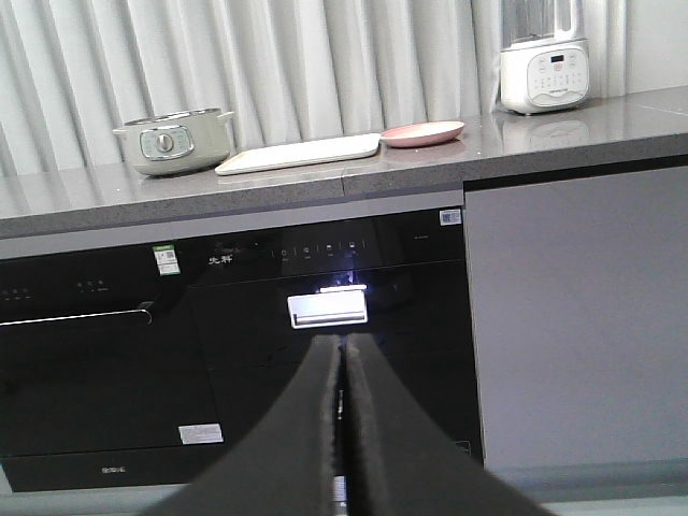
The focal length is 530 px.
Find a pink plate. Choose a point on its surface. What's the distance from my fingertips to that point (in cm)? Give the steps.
Where the fingertips would meet: at (344, 374), depth: about 12.0 cm
Pink plate: at (392, 139), depth: about 119.1 cm
Ahead = object depth - fingertip depth = 119.1 - 12.0 = 107.1 cm
Right of the fingertips: about 11.0 cm
Down from the fingertips: about -26.0 cm
Distance = sqrt(ahead^2 + right^2 + down^2) = sqrt(107.1^2 + 11.0^2 + (-26.0)^2) = 110.8 cm
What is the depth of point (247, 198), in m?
1.053
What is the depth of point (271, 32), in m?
1.557
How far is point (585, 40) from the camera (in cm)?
131.7
